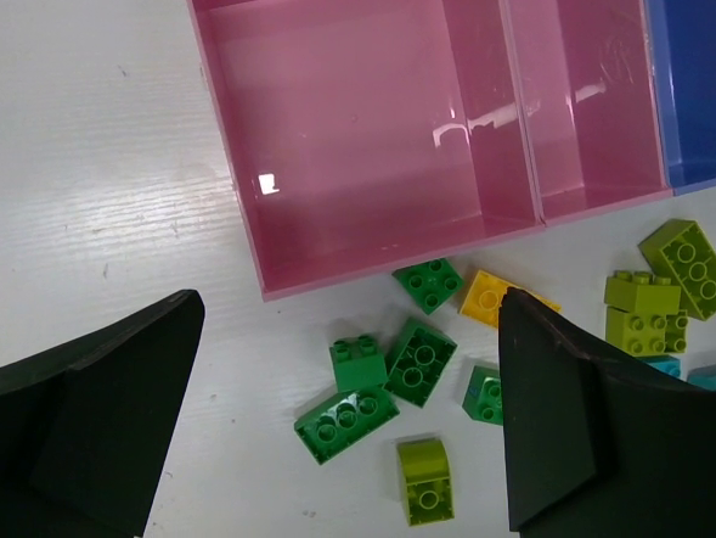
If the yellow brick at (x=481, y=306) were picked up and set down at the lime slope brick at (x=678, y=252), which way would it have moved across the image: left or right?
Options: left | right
right
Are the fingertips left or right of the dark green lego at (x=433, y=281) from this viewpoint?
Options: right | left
left
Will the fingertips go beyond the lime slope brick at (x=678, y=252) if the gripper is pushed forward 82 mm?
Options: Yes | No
No
